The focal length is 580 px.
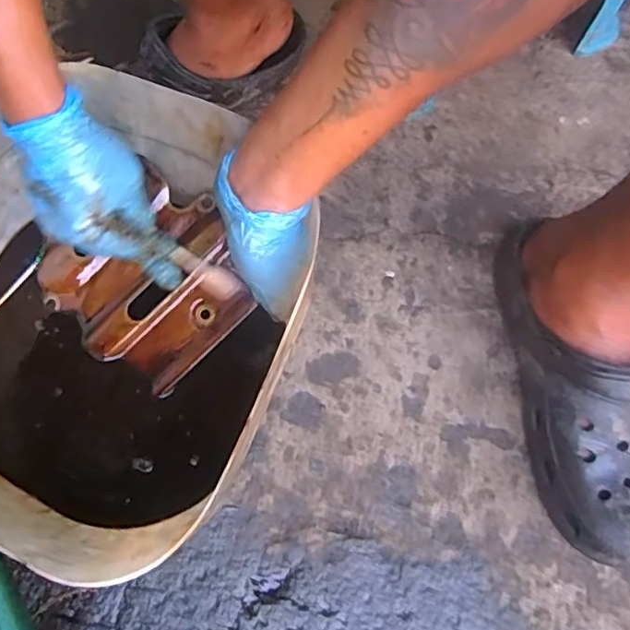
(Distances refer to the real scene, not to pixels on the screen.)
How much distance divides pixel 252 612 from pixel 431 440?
19.4cm

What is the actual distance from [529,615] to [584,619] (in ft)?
0.127

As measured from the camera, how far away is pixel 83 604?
436 millimetres

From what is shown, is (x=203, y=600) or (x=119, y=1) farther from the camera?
(x=119, y=1)

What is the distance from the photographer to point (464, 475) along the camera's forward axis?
1.654 feet

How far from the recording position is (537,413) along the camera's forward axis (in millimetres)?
503

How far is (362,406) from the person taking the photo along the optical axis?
509 mm

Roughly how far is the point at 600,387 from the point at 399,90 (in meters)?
0.272

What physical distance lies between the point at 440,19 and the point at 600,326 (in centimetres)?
26.9

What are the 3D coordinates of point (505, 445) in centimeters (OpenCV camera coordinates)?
(14.4, 10.2, 51.7)

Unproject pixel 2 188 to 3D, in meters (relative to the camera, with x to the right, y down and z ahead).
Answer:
(-0.271, -0.110, 0.451)

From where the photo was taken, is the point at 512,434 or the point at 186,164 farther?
the point at 512,434

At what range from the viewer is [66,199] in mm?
368

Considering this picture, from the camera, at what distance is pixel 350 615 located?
1.524 ft

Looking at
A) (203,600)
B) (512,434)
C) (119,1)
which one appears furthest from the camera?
(119,1)

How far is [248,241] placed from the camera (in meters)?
0.371

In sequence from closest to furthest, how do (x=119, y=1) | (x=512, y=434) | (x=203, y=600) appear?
(x=203, y=600) < (x=512, y=434) < (x=119, y=1)

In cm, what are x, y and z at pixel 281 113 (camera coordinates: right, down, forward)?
(-2.3, -12.1, 33.9)

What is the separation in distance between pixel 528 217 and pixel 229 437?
349mm

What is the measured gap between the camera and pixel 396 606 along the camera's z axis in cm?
47.0

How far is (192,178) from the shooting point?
481 millimetres

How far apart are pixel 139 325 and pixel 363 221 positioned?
0.232 meters
